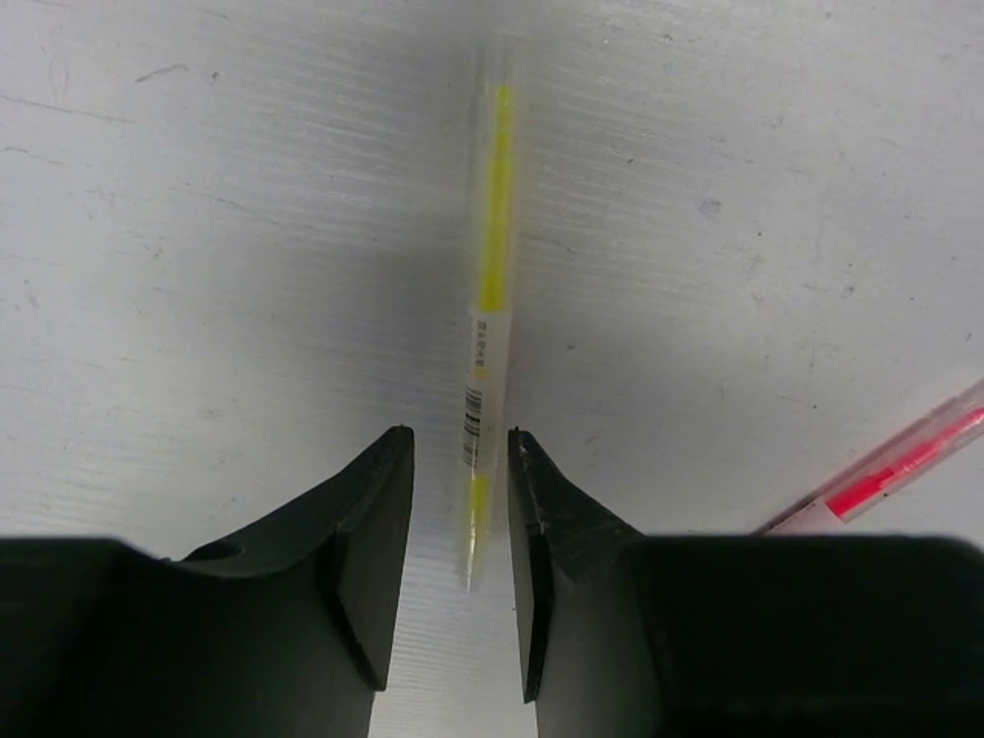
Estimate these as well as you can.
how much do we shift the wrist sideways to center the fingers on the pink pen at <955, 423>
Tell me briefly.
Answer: Something like 13.1 centimeters right.
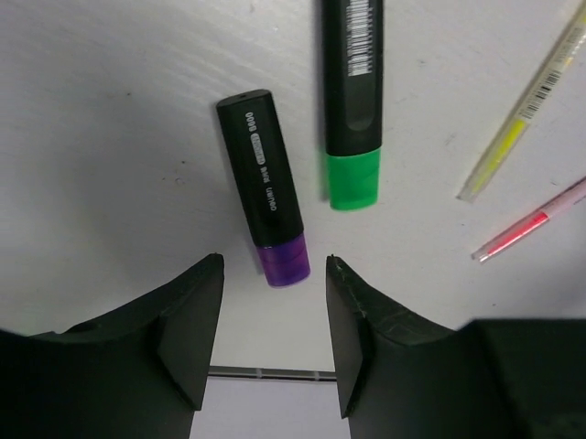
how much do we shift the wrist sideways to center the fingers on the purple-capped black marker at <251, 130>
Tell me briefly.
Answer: Something like 0.9 centimeters left.
